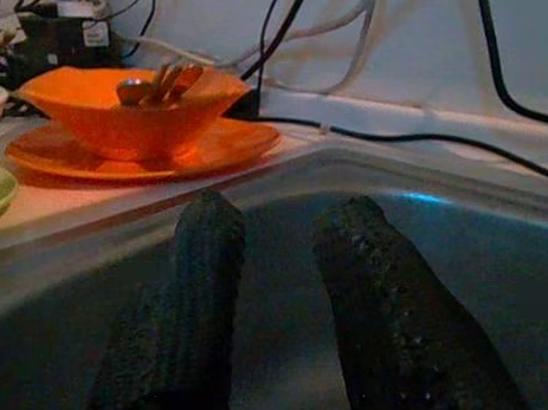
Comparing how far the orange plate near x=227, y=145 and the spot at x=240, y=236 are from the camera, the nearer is the spot at x=240, y=236.
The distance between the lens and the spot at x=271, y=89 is 20.7 inches.
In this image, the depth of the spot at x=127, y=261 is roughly 10.0 inches.
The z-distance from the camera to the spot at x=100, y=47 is 25.7 inches.
